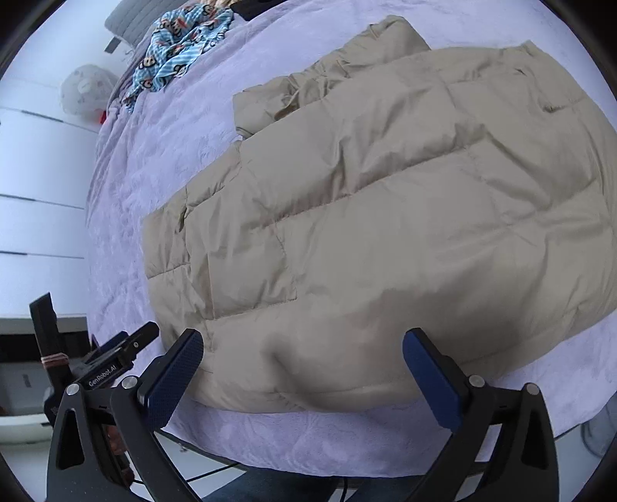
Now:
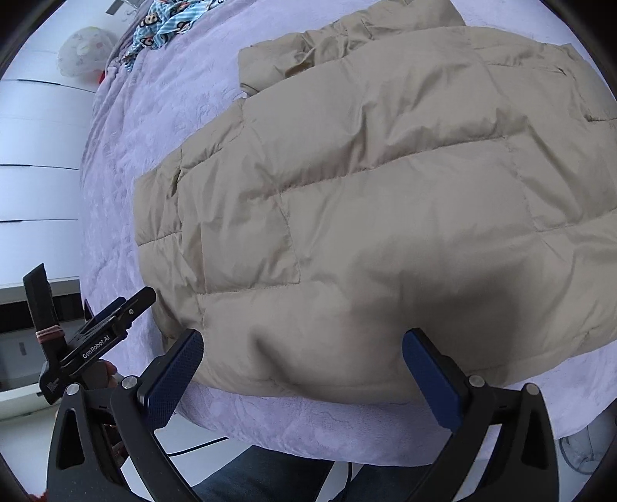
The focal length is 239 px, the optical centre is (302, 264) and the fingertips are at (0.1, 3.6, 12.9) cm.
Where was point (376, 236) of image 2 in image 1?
[359, 250]
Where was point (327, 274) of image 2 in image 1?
[319, 286]
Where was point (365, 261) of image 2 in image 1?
[353, 272]
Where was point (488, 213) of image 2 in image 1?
[456, 217]
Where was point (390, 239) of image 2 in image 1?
[372, 250]
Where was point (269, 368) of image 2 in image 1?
[274, 380]
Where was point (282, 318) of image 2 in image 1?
[283, 331]
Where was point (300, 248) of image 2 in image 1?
[295, 267]
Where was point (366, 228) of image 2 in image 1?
[350, 244]
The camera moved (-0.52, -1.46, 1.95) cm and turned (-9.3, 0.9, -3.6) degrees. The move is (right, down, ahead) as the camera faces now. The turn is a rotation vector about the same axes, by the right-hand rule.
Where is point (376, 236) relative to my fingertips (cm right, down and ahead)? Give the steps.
In image 1: (359, 250)
Lens distortion: small
Without the rotation = (359, 250) rotated by (9.3, -0.9, 3.6) degrees = (358, 214)
Parallax in y = 214 − 236 = -22 px
Pixels from centre = 214 − 264 = -50 px
Depth = (focal length × move down − pixels from centre × move ahead) / parallax = (239 × (-1.46) − (-50) × 1.95) / (-22) = (-348.94 − (-97.5)) / (-22) = -251.44 / (-22) = 11.4 cm
Right of the camera = (x − centre x) × depth / focal length = (376 − 302) × 11.4 / 239 = 3.5 cm
Down from the camera = (y − centre y) × depth / focal length = (236 − 264) × 11.4 / 239 = -1.3 cm
From the fingertips = (right, down, depth) − fingertips = (3.5, -1.3, 11.4) − (0.1, 3.6, 12.9) = (3.4, -4.9, -1.5) cm
Between the fingers? no
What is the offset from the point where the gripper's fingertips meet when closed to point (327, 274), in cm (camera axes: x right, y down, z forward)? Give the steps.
In image 1: (319, 286)
Lens distortion: small
Without the rotation = (319, 286) rotated by (9.3, -0.9, 3.6) degrees = (315, 248)
Parallax in y = 248 − 274 = -26 px
Pixels from centre = 248 − 264 = -16 px
Depth = (focal length × move down − pixels from centre × move ahead) / parallax = (239 × (-1.46) − (-16) × 1.95) / (-26) = (-348.94 − (-31.2)) / (-26) = -317.74 / (-26) = 12.2 cm
Right of the camera = (x − centre x) × depth / focal length = (327 − 302) × 12.2 / 239 = 1.3 cm
Down from the camera = (y − centre y) × depth / focal length = (274 − 264) × 12.2 / 239 = 0.5 cm
From the fingertips = (right, down, depth) − fingertips = (1.3, 0.5, 12.2) − (0.1, 3.6, 12.9) = (1.2, -3.1, -0.7) cm
Between the fingers? no
